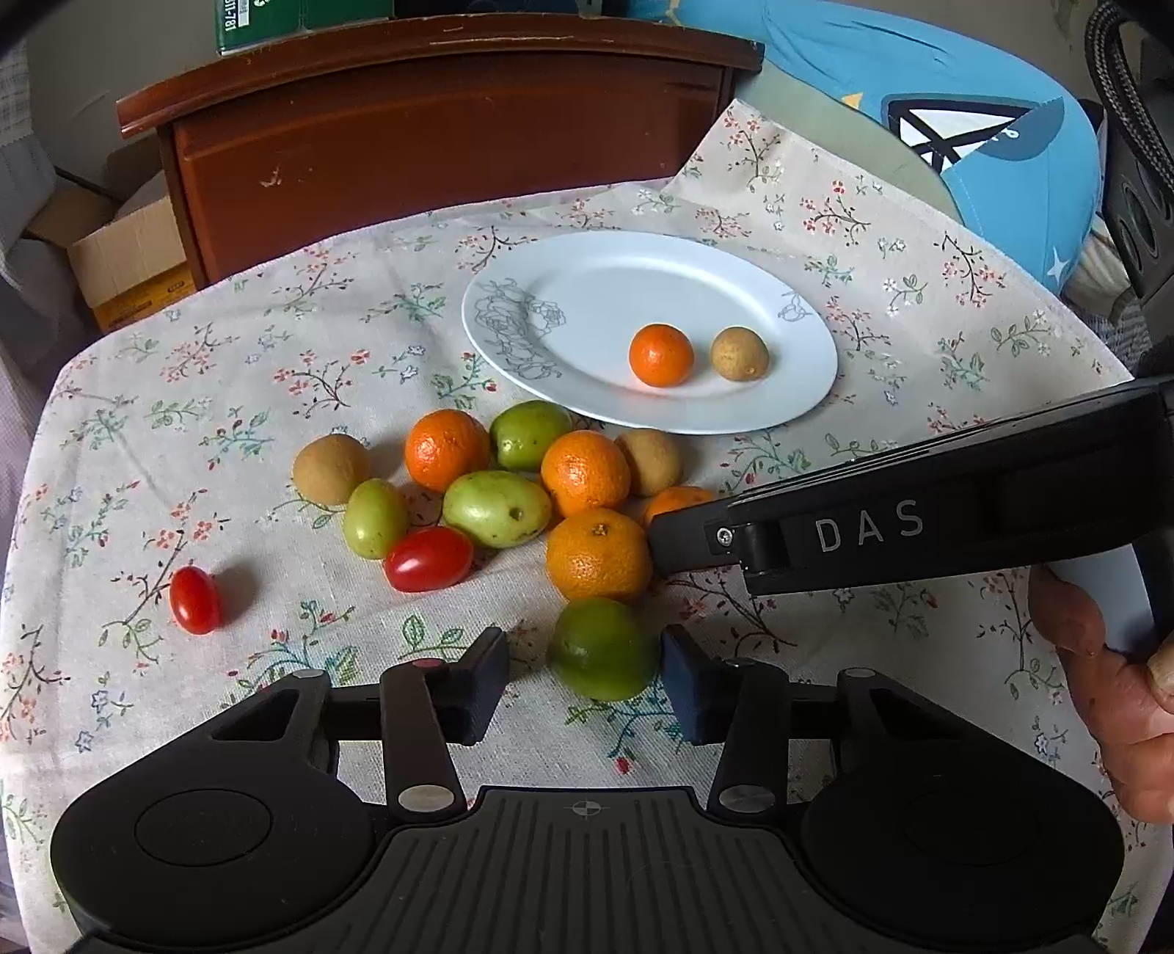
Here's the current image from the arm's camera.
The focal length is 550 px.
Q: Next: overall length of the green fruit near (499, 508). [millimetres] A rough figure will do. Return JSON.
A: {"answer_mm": 37}
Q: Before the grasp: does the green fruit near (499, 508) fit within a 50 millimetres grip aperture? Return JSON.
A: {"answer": true}
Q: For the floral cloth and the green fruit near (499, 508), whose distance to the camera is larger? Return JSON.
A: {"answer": "floral cloth"}
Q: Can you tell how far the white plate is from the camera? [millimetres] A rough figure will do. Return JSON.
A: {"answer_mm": 286}
